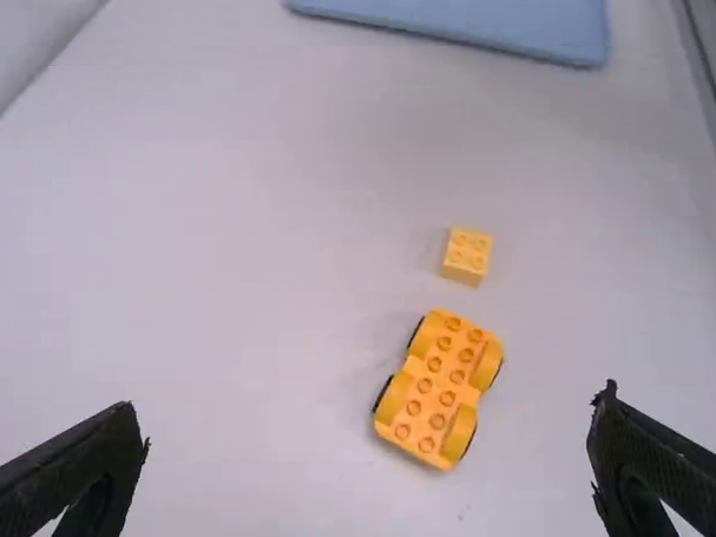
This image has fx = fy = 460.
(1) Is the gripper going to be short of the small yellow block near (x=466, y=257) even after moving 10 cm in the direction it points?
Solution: yes
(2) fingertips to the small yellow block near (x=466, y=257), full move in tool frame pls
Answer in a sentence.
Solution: The gripper should go 7.6 cm to the right, 7.8 cm down and 23.8 cm forward.
